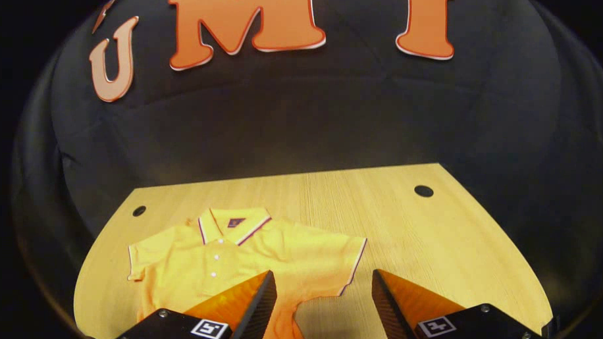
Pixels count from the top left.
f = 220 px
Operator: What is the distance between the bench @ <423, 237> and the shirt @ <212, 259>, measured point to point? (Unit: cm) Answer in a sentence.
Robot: The straight-line distance between the bench @ <423, 237> and the shirt @ <212, 259> is 39.8 centimeters.
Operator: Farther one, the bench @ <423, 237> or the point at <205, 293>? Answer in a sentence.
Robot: Of the bench @ <423, 237> and the point at <205, 293>, the camera is farther from the bench @ <423, 237>.
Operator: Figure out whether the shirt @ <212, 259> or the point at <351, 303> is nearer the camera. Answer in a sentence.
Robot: Between the point at <351, 303> and the shirt @ <212, 259>, the one more in the foreground is the point at <351, 303>.
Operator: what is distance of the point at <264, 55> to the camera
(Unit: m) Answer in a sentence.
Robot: The point at <264, 55> appears at a camera distance of 0.383 meters.
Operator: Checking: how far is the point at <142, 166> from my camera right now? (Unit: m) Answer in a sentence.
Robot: Along the camera's viewing axis, the point at <142, 166> is 0.566 meters out.
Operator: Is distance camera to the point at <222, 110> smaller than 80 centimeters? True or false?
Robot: True
